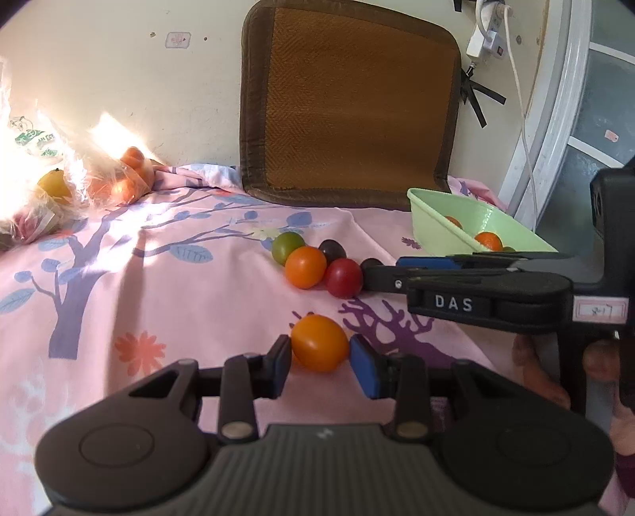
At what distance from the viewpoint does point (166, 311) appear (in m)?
0.176

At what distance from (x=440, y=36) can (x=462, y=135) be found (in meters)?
0.222

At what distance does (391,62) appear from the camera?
0.372 metres

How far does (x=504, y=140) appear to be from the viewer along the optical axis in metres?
0.568

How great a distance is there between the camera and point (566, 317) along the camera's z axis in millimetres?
98

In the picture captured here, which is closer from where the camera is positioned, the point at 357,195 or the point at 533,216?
the point at 357,195

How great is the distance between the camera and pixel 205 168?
0.376 meters

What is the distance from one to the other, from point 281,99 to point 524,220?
2.059 ft

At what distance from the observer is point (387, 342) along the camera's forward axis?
19.6cm

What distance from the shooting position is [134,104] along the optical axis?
0.979ft

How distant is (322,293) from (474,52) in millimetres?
530

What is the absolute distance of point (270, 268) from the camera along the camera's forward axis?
23.9cm

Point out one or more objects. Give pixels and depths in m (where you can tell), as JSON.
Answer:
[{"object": "brown woven mat", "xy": [349, 103], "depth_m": 0.399}, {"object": "white cable", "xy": [524, 119]}, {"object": "green fruit", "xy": [288, 246], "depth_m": 0.233}, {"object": "orange tomato", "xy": [319, 349], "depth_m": 0.140}]

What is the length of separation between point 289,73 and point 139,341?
38.4cm

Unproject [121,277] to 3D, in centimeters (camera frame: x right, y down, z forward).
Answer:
(-14.8, 0.3, 17.8)

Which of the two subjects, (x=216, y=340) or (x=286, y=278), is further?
(x=286, y=278)

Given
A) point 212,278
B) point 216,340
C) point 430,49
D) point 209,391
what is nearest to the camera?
point 209,391

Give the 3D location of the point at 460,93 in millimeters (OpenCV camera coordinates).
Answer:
(256, -342, 444)
